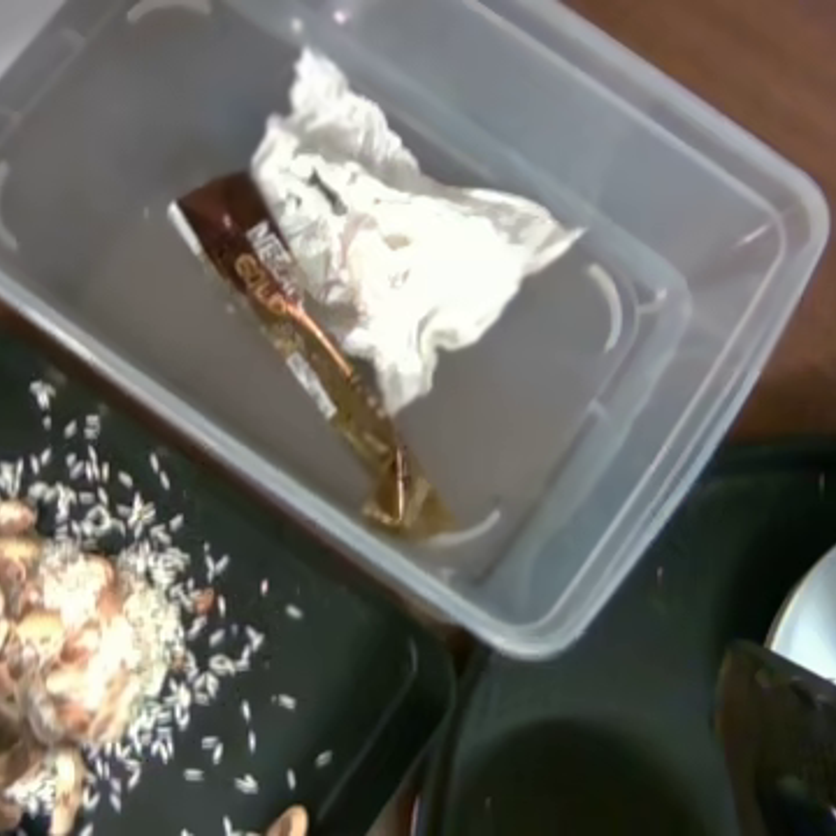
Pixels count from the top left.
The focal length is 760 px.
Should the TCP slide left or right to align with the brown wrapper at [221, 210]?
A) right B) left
B
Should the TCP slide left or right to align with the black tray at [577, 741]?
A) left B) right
B
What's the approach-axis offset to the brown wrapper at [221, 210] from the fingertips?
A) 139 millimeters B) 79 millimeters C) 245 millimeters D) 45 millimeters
C
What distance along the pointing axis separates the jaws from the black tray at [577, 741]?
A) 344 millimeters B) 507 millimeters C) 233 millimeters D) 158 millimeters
D
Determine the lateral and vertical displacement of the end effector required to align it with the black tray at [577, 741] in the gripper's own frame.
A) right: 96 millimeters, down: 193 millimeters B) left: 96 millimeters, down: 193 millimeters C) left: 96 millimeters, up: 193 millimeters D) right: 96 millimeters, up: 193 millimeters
A
